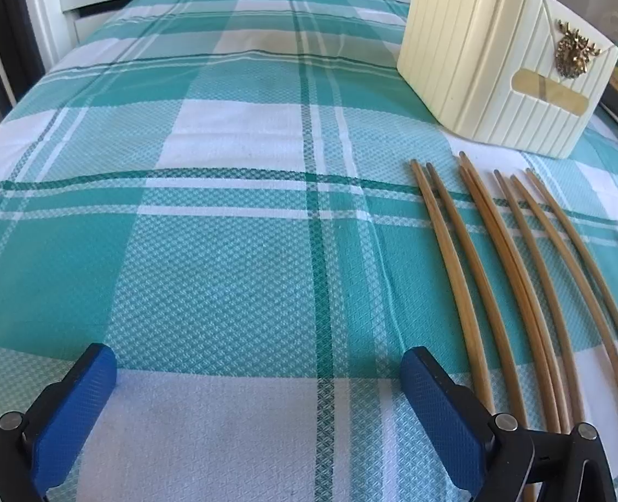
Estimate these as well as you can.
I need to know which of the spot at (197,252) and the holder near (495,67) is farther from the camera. The holder near (495,67), I'd say.
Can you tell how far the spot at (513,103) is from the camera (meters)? Roughly 0.189 m from the viewpoint.
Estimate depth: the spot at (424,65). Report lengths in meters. Looks like 0.226 m.
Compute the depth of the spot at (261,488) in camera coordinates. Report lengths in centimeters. That's 8.4 cm.
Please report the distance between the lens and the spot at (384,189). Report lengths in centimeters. I'd say 16.9 cm.
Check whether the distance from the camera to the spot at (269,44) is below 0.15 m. no
